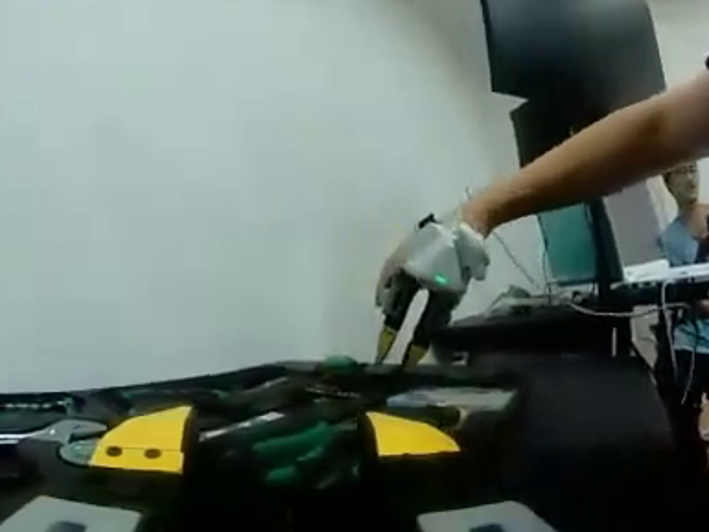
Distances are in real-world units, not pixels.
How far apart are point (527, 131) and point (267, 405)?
1.302 m

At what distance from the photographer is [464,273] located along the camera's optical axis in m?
0.406

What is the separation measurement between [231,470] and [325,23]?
1.300 metres

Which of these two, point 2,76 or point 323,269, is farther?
point 323,269

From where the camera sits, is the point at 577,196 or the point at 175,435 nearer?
the point at 175,435

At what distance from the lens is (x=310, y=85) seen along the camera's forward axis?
3.321 ft

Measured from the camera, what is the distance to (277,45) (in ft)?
3.043

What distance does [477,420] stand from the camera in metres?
0.271

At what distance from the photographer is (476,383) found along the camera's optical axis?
385 millimetres

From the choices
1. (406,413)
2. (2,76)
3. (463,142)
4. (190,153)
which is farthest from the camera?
(463,142)

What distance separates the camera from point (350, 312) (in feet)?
3.417

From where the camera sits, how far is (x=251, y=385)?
453 mm

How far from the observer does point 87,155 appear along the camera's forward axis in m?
0.521

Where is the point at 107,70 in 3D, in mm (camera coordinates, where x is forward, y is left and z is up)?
(549, 442, 363)

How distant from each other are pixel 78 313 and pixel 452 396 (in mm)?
540

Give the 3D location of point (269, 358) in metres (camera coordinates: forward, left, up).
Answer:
(0.806, 0.176, -0.198)

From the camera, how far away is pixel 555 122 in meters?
1.120

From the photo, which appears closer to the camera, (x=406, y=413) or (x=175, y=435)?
(x=175, y=435)

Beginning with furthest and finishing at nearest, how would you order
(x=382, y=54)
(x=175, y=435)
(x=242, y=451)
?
(x=382, y=54)
(x=242, y=451)
(x=175, y=435)

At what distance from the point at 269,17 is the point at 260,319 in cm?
81.9

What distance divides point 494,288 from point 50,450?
2.088 metres

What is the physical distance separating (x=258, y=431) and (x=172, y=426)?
202mm

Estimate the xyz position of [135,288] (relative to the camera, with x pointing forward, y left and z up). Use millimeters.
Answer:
(582, 364, -42)
